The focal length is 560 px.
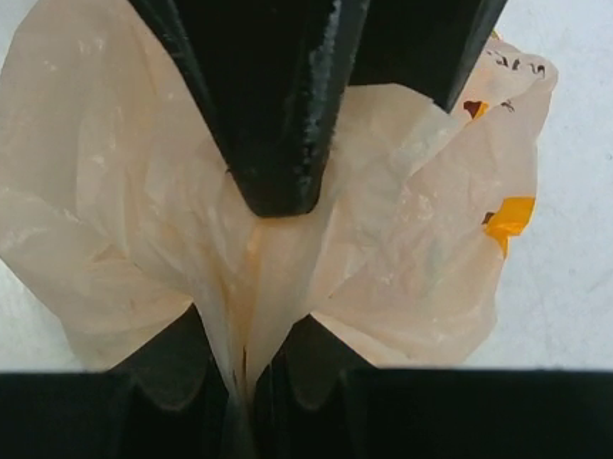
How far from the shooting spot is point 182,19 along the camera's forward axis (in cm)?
7.3

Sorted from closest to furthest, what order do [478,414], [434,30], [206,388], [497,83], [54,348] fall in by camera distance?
[478,414], [206,388], [434,30], [497,83], [54,348]

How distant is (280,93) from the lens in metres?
0.070

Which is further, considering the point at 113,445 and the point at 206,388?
the point at 206,388

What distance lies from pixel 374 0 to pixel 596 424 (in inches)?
3.06

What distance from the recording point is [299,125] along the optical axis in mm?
73

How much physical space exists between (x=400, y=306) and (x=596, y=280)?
253 millimetres

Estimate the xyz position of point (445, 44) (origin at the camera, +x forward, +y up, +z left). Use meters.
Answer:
(0.092, 0.030, -0.022)

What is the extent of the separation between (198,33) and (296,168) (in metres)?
0.024

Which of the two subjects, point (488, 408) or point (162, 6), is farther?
point (162, 6)

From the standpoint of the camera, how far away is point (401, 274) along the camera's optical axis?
0.713ft

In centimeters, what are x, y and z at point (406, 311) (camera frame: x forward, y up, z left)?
(22.0, -3.1, -3.7)

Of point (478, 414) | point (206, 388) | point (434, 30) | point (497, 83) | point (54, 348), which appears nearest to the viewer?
point (478, 414)

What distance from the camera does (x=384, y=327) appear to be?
0.215m

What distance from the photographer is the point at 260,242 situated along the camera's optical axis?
0.102m

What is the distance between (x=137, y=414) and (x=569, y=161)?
417 mm

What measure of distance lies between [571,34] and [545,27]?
0.020 metres

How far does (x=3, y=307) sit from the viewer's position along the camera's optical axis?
0.314 meters

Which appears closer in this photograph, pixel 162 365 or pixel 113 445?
pixel 113 445

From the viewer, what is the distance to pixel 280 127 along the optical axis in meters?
0.074

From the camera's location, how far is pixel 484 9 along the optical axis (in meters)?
0.085

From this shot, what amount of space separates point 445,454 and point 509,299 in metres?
0.385

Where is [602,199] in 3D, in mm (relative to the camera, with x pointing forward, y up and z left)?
(411, 21, -206)
